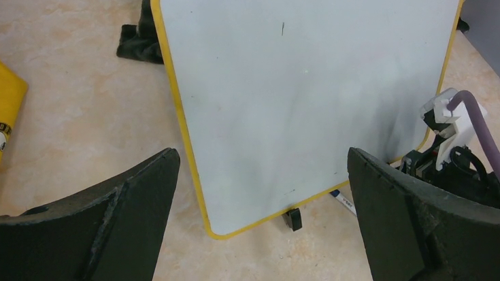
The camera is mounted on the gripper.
Taken left-right from the claw, the marker is located 4.1 inches to the right.
Along the gripper's pointing direction, the blank whiteboard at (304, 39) lies ahead of the fingertips by 5.7 inches.
I need to move sideways to line up with the blank whiteboard, and the move is 1.5 inches to the right.
The gripper's remaining advance to be level with the marker is 4.0 inches.
